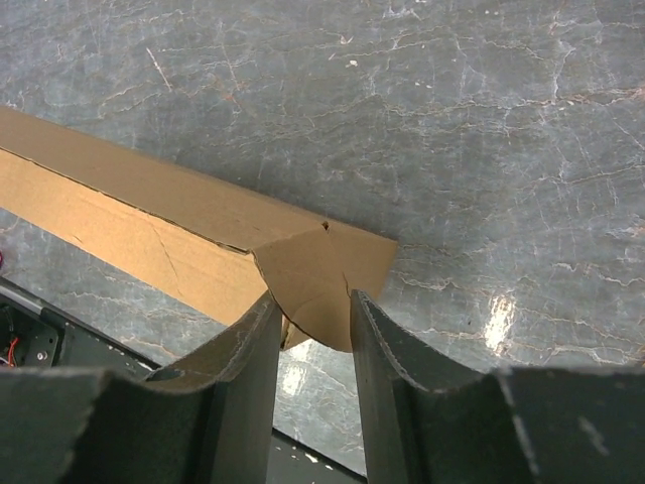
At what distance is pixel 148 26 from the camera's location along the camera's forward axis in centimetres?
45.2

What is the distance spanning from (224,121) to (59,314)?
0.32 m

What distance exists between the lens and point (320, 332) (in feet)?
0.58

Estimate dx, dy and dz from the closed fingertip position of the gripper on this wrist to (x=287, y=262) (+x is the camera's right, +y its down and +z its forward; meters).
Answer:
(-0.012, -0.012, 0.019)

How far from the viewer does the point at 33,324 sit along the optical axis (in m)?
0.49

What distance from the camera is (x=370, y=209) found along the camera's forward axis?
35.2cm

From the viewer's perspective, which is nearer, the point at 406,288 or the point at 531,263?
the point at 531,263

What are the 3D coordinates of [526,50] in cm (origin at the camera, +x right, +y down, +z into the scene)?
(16.4, -15.3, 31.1)

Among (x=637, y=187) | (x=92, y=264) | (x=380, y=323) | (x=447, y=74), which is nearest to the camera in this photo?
(x=380, y=323)

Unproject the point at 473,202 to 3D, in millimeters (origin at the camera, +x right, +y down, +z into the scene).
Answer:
(125, -33, 321)

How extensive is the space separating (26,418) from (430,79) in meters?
0.36

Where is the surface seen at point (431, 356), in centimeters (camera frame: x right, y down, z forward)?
(2.4, 2.4, 8.5)

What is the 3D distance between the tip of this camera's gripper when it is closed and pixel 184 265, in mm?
76

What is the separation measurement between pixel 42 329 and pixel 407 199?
46.4 centimetres

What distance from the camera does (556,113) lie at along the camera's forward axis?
0.30 meters

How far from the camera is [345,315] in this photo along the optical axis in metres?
0.18

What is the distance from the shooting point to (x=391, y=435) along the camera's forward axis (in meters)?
0.07

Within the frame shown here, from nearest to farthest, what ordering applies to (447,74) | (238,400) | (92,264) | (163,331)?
(238,400)
(447,74)
(163,331)
(92,264)

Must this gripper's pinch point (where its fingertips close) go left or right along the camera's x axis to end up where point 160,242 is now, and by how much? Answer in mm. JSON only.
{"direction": "left", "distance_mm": 77}

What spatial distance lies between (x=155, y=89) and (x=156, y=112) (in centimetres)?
2.7

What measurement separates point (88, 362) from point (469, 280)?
0.43 meters

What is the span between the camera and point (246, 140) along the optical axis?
15.72 inches

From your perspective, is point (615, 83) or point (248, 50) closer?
point (615, 83)

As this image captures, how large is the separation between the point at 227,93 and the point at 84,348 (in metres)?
0.34

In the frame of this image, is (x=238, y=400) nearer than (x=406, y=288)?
Yes

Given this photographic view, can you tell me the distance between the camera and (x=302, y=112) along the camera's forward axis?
378 mm

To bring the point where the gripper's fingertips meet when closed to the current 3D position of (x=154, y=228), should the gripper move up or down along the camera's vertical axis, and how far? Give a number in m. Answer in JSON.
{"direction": "up", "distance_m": 0.028}
